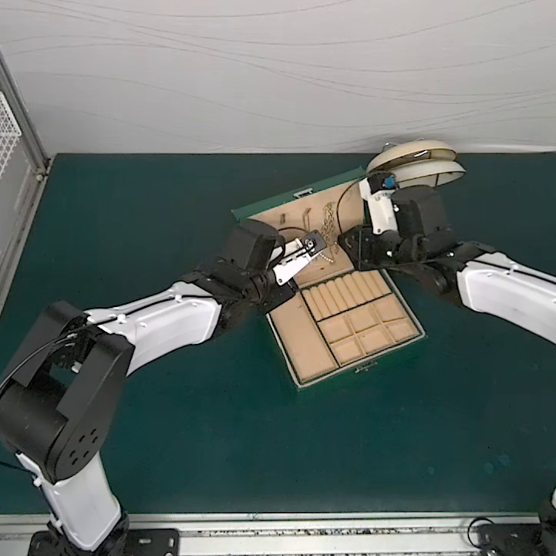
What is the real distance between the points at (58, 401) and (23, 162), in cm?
88.9
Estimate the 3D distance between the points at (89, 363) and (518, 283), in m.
0.442
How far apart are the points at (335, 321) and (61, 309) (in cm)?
51.2
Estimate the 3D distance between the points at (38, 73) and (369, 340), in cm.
79.9
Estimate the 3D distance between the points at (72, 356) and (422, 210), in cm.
44.6
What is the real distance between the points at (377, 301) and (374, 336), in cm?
6.3
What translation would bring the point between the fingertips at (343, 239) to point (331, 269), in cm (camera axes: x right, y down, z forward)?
-1.5, 5.5, 4.9
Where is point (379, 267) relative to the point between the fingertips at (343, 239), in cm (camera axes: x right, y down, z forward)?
4.5, 3.7, -8.4
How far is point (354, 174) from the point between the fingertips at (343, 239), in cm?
10.9
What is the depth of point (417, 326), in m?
0.916
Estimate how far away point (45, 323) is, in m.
0.503
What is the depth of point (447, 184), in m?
1.092
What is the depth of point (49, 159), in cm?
125.3
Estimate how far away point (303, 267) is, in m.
0.842
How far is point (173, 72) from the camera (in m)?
1.093
